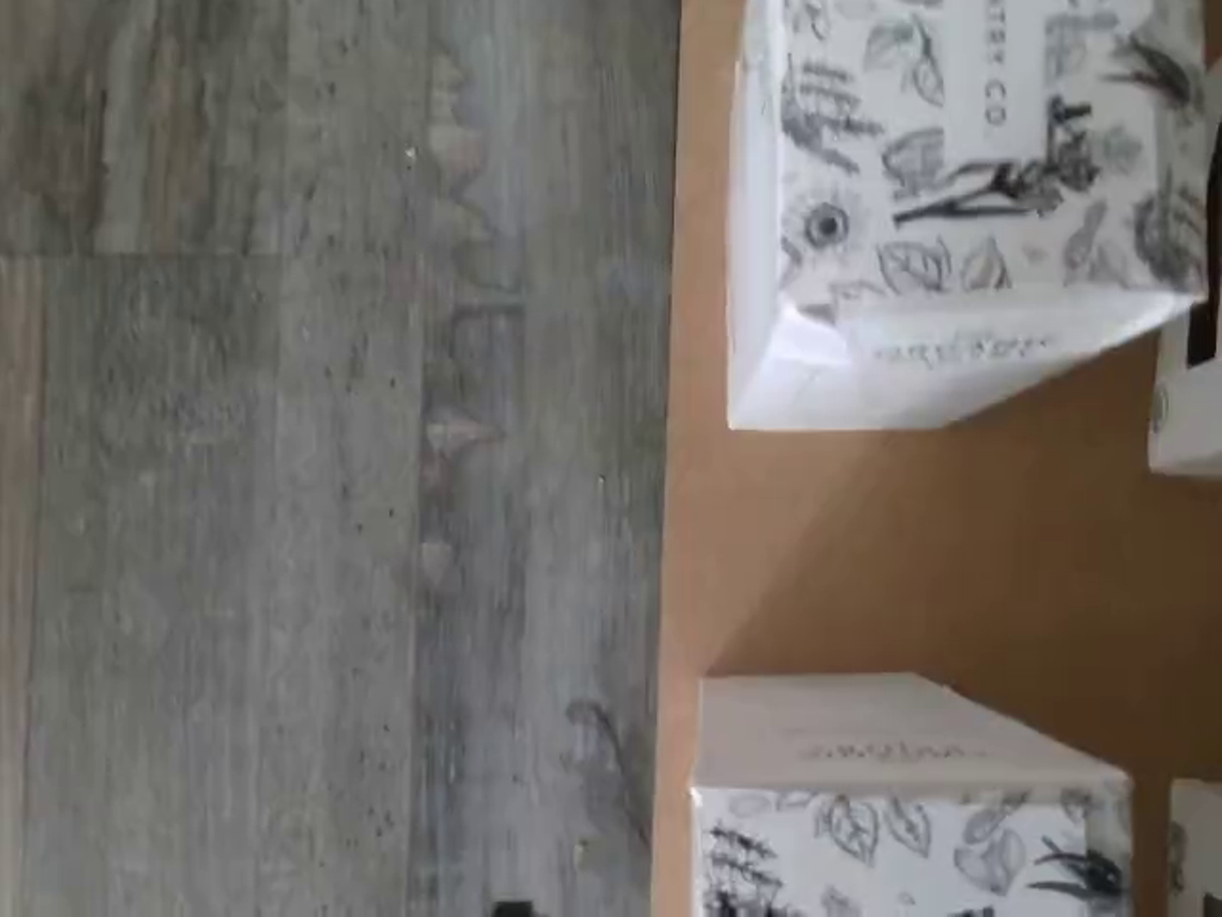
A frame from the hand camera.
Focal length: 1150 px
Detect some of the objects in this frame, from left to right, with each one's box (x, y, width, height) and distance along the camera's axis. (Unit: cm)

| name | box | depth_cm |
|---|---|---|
| brown cardboard sheet | [653, 0, 569, 917] | 35.0 |
| white floral box | [691, 674, 439, 243] | 16.7 |
| white floral box | [727, 0, 480, 430] | 17.2 |

